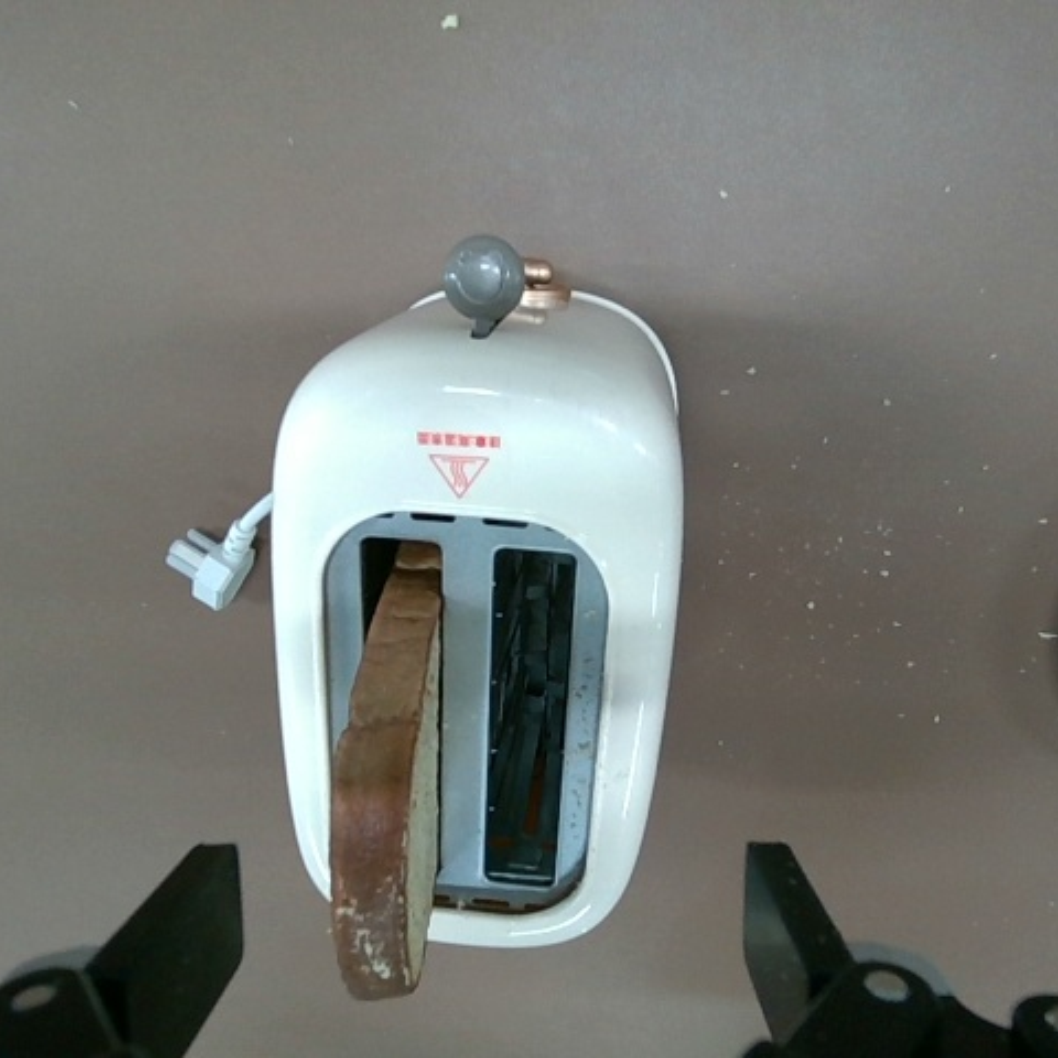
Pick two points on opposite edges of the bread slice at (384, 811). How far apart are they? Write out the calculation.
Physical size ≈ 11.8 cm
Endpoints: (381, 997), (389, 579)
Size in the image = √((389 − 381)² + (997 − 579)²) = 418 px
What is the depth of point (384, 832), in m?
0.211
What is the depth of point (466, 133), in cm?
36.4
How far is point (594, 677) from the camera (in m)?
0.269
